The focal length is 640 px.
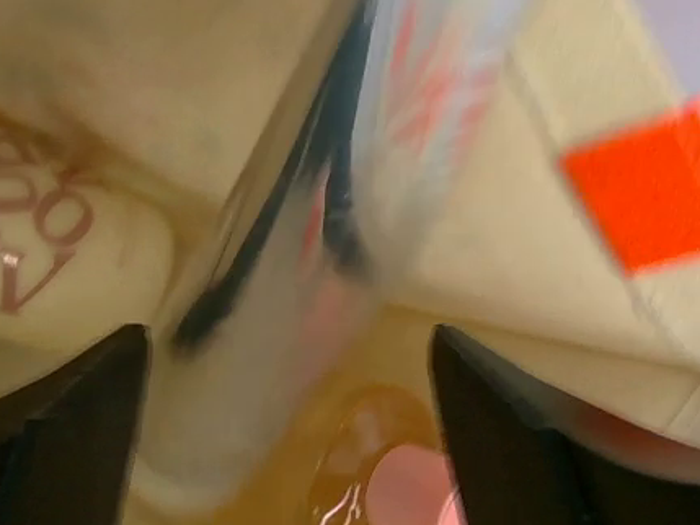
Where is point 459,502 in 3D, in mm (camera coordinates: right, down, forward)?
(19, 42, 114)

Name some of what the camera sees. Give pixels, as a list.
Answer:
- silver tube (287, 245)

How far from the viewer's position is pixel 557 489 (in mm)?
74

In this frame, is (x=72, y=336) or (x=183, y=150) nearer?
(x=183, y=150)

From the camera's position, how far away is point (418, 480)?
19.7 cm

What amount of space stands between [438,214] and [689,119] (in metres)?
0.071

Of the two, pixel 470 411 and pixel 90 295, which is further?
pixel 90 295

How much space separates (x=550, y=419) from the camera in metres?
0.090

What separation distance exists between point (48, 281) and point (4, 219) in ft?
0.090

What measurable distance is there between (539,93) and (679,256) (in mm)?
58

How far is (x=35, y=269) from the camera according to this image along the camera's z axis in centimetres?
22.2

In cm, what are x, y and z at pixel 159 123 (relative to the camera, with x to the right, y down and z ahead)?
(-6.3, -4.6, 20.4)

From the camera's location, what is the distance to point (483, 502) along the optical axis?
10.0cm

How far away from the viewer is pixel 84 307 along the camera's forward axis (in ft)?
0.783

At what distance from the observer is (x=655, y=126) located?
0.137 metres

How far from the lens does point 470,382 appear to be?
0.109 m

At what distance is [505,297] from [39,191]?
0.167 metres
